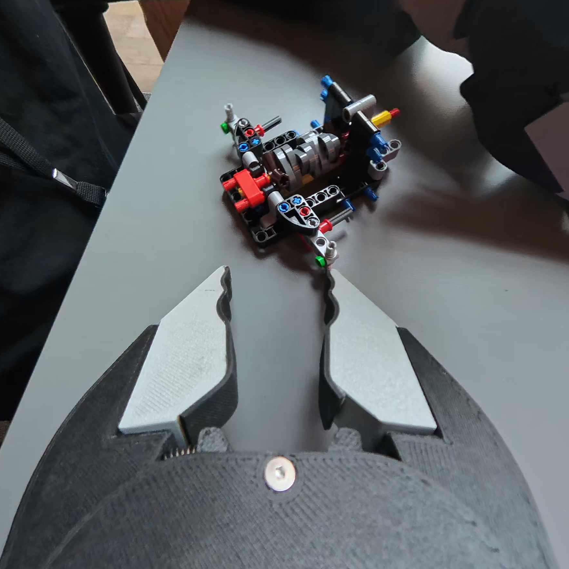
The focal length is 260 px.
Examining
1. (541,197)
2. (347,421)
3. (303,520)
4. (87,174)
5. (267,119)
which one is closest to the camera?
(303,520)

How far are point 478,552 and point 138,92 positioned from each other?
1113 mm

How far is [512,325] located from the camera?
0.14 m

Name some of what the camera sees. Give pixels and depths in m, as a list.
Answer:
- grey table [176,245]: 0.169 m
- part-built lego assembly [301,175]: 0.156 m

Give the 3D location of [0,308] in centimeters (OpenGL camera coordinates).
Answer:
(-20.1, -1.8, -17.8)

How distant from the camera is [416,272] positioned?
0.15 meters

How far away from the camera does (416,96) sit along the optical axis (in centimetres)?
18.9

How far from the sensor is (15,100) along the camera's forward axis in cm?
18.1

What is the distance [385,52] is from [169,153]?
17.7cm

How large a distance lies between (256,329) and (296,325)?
0.02m

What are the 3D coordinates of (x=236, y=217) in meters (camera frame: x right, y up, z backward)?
(-0.032, 0.043, -0.172)

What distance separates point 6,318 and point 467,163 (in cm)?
33.4

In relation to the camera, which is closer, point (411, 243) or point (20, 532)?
point (20, 532)

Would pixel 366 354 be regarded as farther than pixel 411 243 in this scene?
No

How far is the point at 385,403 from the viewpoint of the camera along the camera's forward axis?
0.219 ft

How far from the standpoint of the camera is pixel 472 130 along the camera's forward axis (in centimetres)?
17.7

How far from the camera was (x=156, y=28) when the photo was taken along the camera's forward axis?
32.74 inches

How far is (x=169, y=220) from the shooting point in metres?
0.17
